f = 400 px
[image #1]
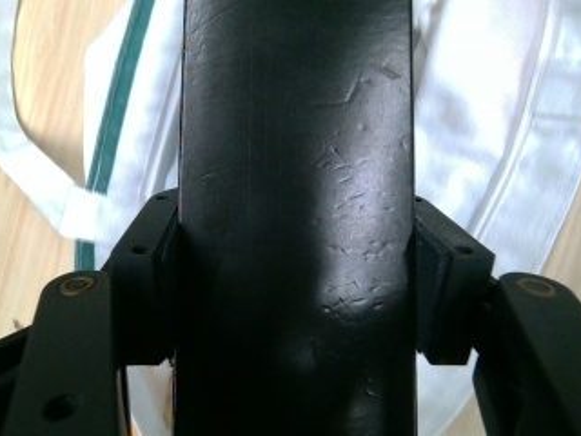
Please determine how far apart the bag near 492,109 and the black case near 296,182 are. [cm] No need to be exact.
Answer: 15
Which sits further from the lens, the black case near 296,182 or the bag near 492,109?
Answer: bag
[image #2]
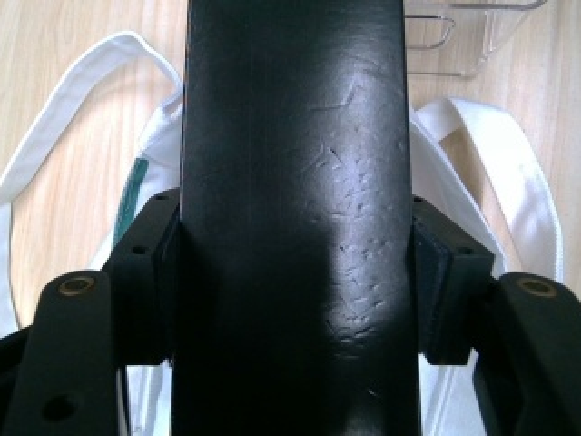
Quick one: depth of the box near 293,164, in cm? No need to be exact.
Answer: 9
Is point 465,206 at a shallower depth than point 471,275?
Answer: no
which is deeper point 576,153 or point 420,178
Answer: point 576,153
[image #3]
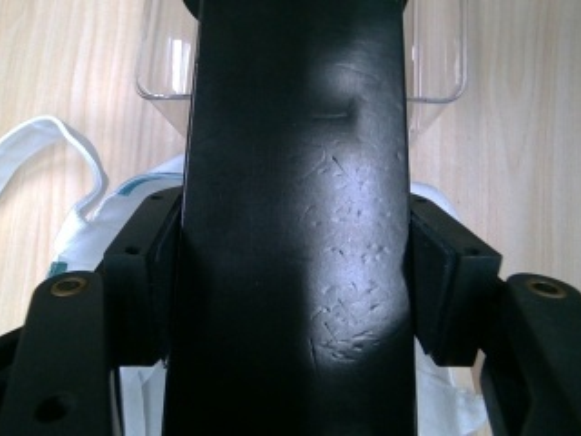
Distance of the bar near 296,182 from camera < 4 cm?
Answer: no
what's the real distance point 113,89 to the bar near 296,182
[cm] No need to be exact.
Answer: 24
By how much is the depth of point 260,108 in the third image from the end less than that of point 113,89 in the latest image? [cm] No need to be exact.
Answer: 18
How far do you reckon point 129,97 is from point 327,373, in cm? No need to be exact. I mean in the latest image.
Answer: 25
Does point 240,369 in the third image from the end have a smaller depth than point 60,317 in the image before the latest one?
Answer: no
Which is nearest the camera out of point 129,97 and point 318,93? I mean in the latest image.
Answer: point 318,93
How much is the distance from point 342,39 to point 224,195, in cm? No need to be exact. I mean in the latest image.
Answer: 5
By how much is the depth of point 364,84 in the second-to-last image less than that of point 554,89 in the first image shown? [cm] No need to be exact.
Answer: 8
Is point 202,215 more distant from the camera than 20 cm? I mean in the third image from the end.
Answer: no
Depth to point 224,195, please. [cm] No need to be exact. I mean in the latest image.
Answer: 9
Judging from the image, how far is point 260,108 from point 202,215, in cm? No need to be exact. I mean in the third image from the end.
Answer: 3
